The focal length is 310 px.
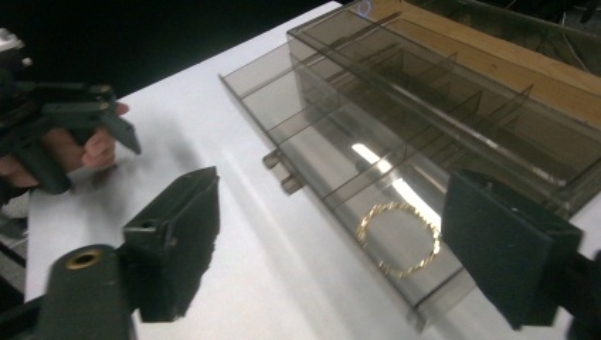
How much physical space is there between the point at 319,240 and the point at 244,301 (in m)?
0.075

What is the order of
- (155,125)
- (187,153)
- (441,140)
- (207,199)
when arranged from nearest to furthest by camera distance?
(207,199) < (441,140) < (187,153) < (155,125)

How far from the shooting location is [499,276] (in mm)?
76

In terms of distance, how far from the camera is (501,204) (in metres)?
0.075

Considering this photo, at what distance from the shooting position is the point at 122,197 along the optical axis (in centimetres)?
32.4

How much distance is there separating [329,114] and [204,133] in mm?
164

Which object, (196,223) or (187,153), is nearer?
(196,223)

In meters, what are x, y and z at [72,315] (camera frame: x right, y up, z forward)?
(-0.036, -0.023, 0.048)

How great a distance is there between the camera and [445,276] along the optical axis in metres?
0.219

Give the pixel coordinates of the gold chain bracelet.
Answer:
(399, 238)

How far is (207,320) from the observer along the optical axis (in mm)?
230

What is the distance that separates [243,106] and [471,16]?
0.666 ft

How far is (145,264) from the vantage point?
0.212ft

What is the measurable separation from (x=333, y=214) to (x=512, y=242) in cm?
9.3

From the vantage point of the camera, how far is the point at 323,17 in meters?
0.276

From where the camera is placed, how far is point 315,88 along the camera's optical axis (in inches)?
10.56

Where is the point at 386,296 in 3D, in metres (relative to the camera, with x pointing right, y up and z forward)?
(0.061, -0.090, 0.218)

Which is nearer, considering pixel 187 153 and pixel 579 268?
pixel 579 268
